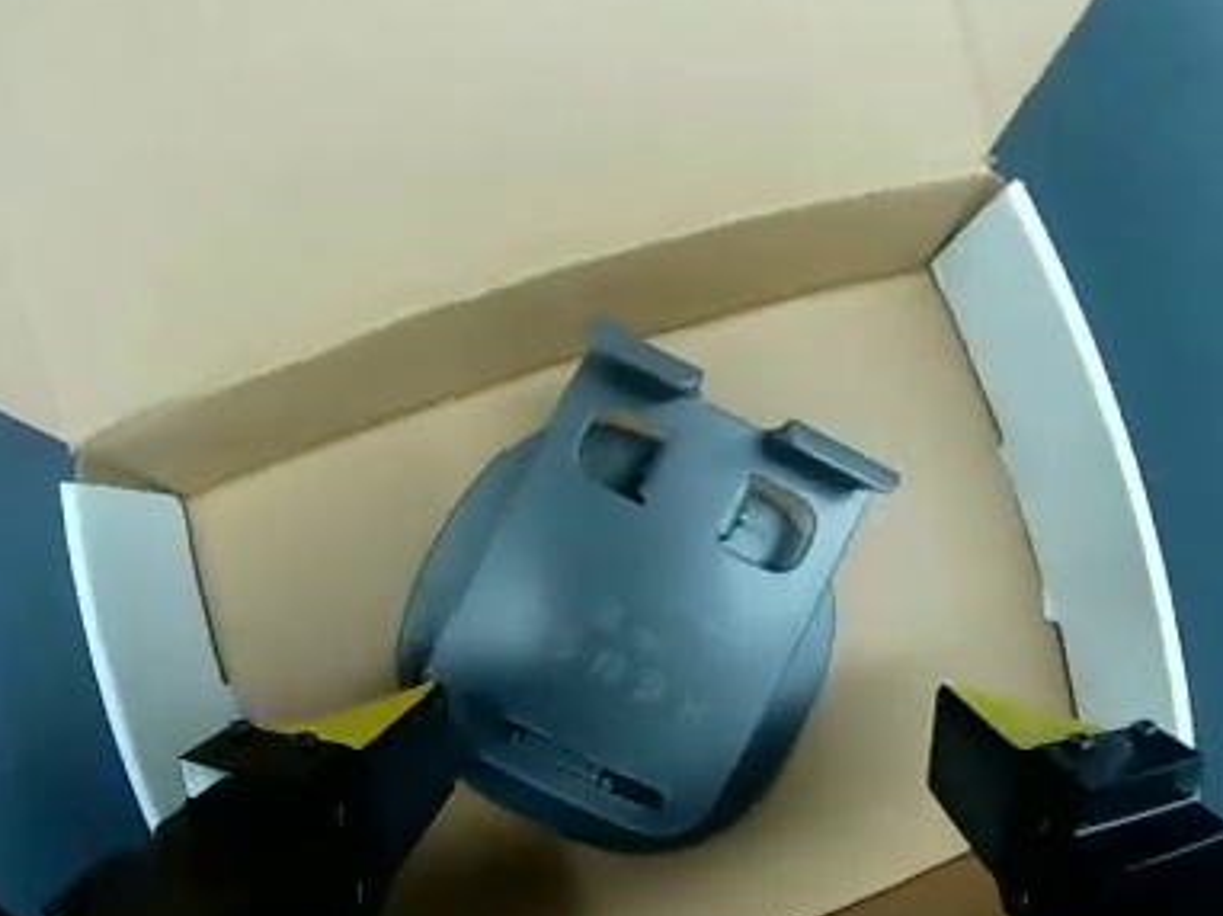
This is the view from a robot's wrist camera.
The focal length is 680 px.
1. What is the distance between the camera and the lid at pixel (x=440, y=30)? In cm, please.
8.6
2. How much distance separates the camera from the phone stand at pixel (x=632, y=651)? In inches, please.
5.0
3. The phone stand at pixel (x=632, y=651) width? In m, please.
0.088
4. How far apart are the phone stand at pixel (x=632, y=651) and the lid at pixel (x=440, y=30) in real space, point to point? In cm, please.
11.7
